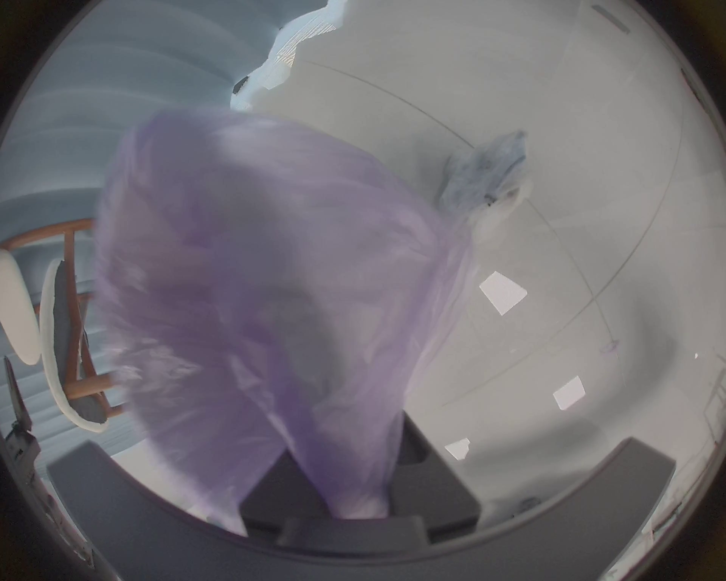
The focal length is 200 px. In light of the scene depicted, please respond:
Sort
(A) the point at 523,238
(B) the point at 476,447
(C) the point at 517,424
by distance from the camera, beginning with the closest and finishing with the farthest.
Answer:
(A) the point at 523,238 < (C) the point at 517,424 < (B) the point at 476,447

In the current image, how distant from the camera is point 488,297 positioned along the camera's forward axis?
21.8cm

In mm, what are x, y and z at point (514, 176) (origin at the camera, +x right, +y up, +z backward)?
(116, 86, -112)

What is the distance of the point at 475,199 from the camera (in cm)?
15.9

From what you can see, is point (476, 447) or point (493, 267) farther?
point (476, 447)

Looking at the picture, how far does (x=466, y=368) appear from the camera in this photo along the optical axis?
241mm

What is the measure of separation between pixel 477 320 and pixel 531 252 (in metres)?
0.108

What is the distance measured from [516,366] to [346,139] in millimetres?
405

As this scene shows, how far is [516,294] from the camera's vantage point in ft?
0.666

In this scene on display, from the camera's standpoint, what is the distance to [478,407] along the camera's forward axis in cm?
24.0

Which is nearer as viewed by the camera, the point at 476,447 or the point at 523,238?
the point at 523,238

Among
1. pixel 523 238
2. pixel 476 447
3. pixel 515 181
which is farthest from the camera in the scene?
pixel 476 447

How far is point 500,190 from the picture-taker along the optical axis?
0.128 m

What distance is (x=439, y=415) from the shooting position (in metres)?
0.266

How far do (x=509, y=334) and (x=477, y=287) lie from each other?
0.076m

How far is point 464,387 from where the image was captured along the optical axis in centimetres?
24.6

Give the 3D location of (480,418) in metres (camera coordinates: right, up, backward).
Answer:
(0.182, -0.196, -0.239)

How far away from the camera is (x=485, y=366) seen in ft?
0.756

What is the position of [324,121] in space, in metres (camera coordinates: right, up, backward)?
(-0.062, 0.275, -0.254)

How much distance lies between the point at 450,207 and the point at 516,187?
0.274ft

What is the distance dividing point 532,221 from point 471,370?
21.0 cm

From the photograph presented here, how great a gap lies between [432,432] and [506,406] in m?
0.129
